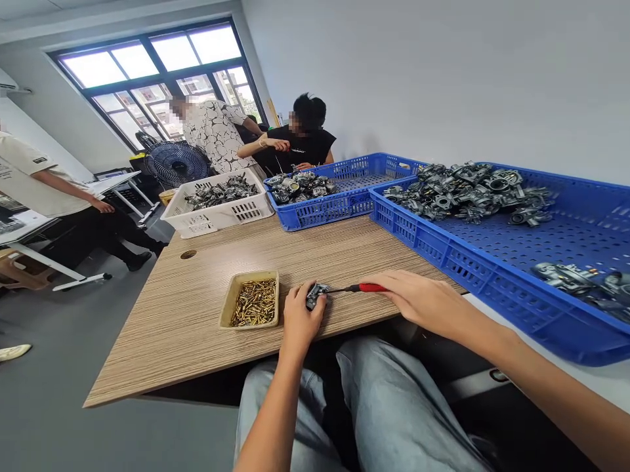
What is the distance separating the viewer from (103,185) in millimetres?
2608

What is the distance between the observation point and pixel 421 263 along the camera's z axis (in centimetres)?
54.6

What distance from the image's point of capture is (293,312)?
39.9 cm

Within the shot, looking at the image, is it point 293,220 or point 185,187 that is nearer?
point 293,220

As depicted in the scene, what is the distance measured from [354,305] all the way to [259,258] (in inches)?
13.76

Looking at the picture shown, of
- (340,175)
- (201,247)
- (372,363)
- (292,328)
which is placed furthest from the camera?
(340,175)

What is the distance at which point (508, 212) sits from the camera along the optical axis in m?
0.660

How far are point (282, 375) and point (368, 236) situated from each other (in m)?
0.497

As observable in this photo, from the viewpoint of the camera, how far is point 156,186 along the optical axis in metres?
3.872

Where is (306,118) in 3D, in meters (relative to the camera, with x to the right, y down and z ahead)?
(-0.052, -0.831, 1.105)

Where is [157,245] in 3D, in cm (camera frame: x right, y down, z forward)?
(-156.1, 12.3, 191.8)

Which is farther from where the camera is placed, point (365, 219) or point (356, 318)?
point (365, 219)

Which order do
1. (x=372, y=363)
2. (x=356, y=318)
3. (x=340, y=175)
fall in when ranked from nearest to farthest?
(x=356, y=318) → (x=372, y=363) → (x=340, y=175)

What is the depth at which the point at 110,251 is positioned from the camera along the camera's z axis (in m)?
1.997

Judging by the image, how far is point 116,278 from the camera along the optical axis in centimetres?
185.4

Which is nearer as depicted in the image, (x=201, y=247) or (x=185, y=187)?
(x=201, y=247)

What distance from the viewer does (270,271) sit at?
0.531m

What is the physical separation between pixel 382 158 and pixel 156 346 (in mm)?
1233

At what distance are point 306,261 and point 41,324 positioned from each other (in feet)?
8.543

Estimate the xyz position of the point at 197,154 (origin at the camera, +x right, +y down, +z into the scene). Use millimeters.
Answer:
(-971, -882, 1620)

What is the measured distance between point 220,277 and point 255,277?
0.142 m

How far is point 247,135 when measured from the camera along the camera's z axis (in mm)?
1768

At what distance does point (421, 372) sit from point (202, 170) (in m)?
1.976
